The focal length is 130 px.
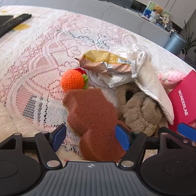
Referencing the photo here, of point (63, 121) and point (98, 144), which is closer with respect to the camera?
point (98, 144)

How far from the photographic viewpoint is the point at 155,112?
186mm

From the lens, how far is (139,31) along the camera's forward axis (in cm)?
147.9

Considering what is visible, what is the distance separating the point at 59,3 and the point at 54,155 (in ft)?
5.740

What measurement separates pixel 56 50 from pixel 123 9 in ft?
4.771

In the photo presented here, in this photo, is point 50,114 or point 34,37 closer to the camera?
point 50,114

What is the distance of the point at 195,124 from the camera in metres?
0.195

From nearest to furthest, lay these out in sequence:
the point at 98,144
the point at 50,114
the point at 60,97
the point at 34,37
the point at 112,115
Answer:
1. the point at 98,144
2. the point at 112,115
3. the point at 50,114
4. the point at 60,97
5. the point at 34,37

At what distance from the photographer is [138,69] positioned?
7.46 inches

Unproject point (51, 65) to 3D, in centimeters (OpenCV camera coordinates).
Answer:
(-9.5, -6.7, 24.2)

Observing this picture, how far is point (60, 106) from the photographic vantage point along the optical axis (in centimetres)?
20.0

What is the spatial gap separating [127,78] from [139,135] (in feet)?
0.488

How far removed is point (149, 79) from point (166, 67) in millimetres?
305

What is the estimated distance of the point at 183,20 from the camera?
1.362 meters

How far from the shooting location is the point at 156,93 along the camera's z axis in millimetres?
191

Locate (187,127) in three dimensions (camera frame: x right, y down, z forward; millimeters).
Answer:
(147, 48, 164)

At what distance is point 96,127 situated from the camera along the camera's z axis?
0.458 feet
